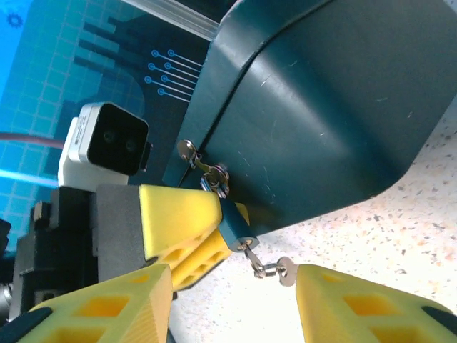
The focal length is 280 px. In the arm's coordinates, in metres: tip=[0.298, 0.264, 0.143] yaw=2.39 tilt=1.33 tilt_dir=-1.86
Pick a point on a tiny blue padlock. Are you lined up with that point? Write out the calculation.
Tiny blue padlock: pixel (233, 224)
Where the gripper would land if lowered vertically: (455, 307)
Gap right in the picture ≈ -0.020 m
Gap up in the picture ≈ 0.030 m
Picture right, in the arm's axes = (cos(yaw), sin(yaw)) = (cos(2.39), sin(2.39)) = (-0.731, 0.683)
Picture up, in the arm's axes = (-sin(yaw), cos(yaw)) = (-0.683, -0.731)
Move = gap right × picture right + gap up × picture up = -0.020 × (-0.731, 0.683) + 0.030 × (-0.683, -0.731) = (-0.006, -0.036) m
Target = tip + move = (0.298, 0.264) + (-0.006, -0.036) = (0.292, 0.228) m
Length of the move = √((-0.006)² + (-0.036)²) = 0.036 m
Lined up (within 0.02 m)? 0.036 ≥ 0.02, so no
